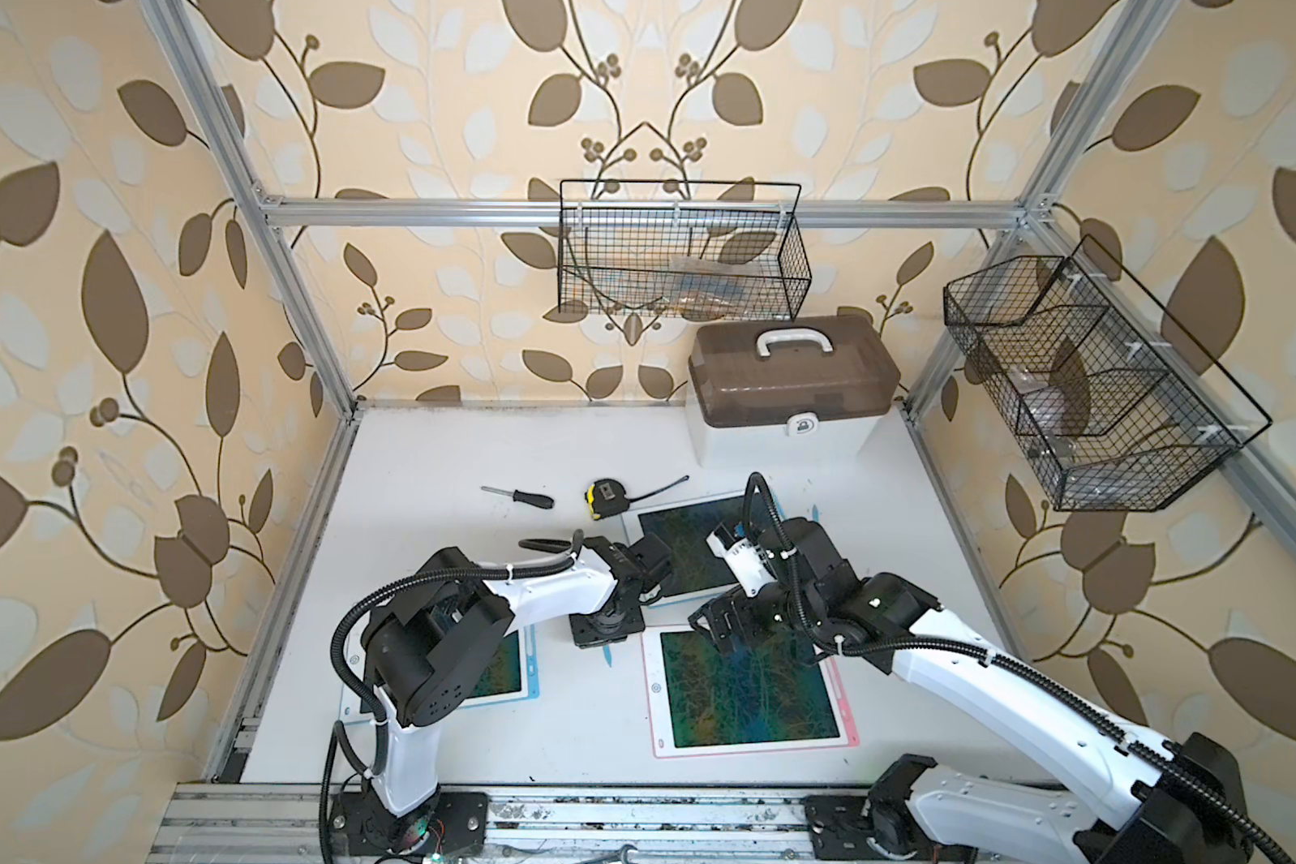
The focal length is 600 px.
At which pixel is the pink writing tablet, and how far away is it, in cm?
(766, 693), 86.5 cm
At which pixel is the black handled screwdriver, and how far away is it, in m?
(544, 502), 1.061 m
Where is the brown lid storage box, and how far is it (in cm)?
(761, 400), 109.2 cm
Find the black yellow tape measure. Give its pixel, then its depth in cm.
(606, 496), 104.8 cm
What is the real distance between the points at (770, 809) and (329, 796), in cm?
57.2
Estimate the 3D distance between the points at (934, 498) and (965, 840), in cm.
63.9
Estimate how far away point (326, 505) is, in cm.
110.4
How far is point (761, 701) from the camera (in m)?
0.858
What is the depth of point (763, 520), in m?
1.056
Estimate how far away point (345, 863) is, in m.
0.741
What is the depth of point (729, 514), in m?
1.062
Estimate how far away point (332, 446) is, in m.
1.233
